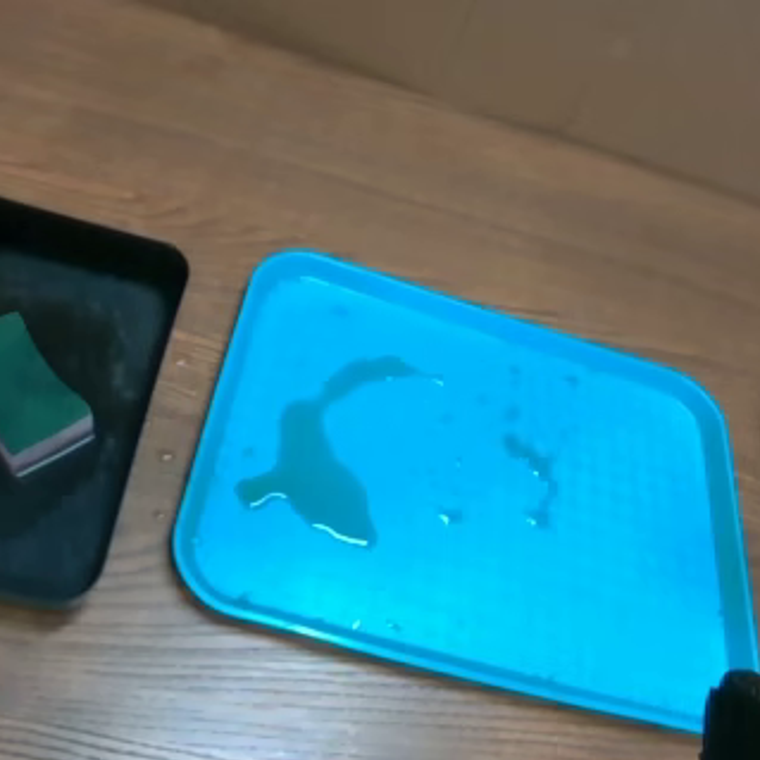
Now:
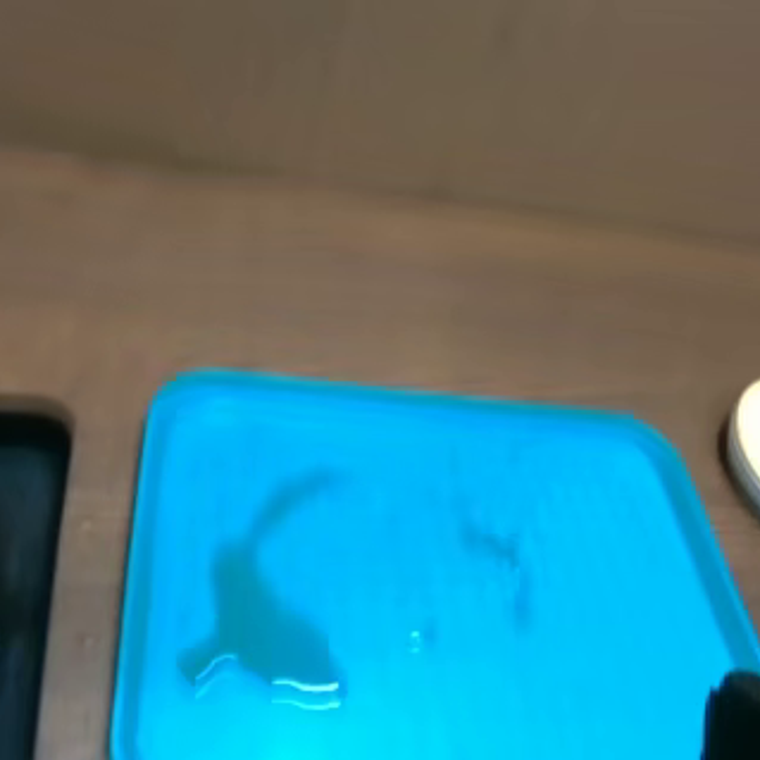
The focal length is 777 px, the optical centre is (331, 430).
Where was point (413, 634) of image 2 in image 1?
[442, 514]
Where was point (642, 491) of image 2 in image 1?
[680, 444]
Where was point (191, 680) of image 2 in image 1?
[246, 505]
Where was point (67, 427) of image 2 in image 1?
[186, 274]
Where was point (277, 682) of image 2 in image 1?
[317, 526]
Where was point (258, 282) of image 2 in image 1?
[370, 181]
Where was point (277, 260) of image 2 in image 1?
[392, 165]
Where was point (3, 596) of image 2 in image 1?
[106, 403]
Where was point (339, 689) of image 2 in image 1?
[368, 544]
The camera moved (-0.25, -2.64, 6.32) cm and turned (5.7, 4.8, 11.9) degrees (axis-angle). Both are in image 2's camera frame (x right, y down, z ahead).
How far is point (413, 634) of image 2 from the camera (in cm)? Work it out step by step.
In image 1: (442, 514)
Lens distortion: small
Corrected for the turn = (442, 514) rotated by (-5.7, -4.8, -11.9) degrees = (401, 573)
Shift in y = 573 − 634 = -61 px
Pixels from centre = 573 − 430 = 143 px
Depth = (focal length × move down − pixels from centre × move ahead) / shift = (777 × (-2.64) − 143 × 6.32) / (-61) = (-2051.28 − 903.76) / (-61) = -2955.04 / (-61) = 48.4 cm
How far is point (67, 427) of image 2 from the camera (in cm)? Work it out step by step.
In image 1: (186, 274)
Lens distortion: small
Corrected for the turn = (186, 274) rotated by (-5.7, -4.8, -11.9) degrees = (99, 390)
Shift in y = 390 − 427 = -37 px
Pixels from centre = 390 − 430 = -40 px
Depth = (focal length × move down − pixels from centre × move ahead) / shift = (777 × (-2.64) − (-40) × 6.32) / (-37) = (-2051.28 − (-252.8)) / (-37) = -1798.48 / (-37) = 48.6 cm
